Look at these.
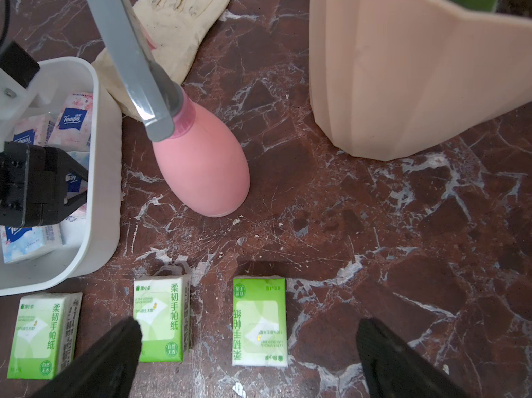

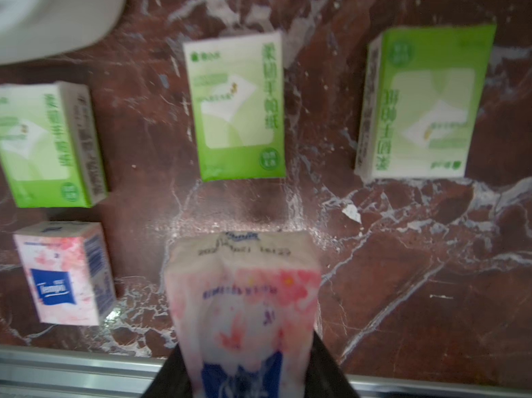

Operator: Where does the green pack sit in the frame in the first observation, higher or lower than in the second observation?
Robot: Lower
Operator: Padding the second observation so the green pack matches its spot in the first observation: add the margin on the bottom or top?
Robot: Top
